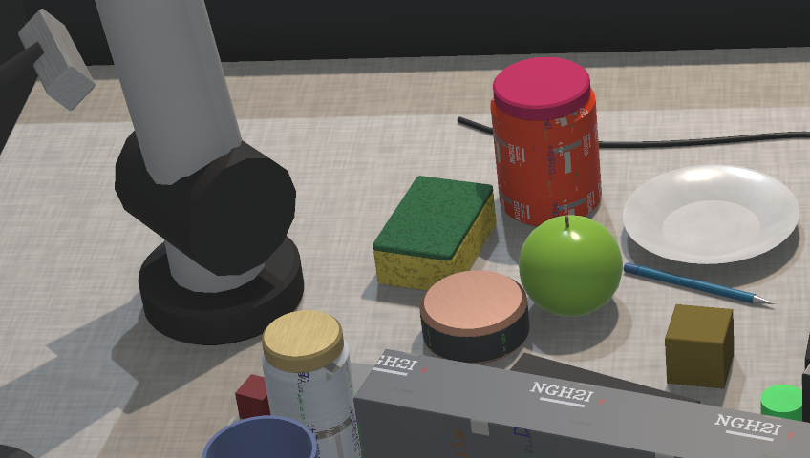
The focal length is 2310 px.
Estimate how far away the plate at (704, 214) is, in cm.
189.0
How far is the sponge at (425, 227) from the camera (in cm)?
193.7
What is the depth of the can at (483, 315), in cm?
179.2
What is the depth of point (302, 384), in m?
1.62
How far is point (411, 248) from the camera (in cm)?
186.6
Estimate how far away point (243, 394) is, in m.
1.76
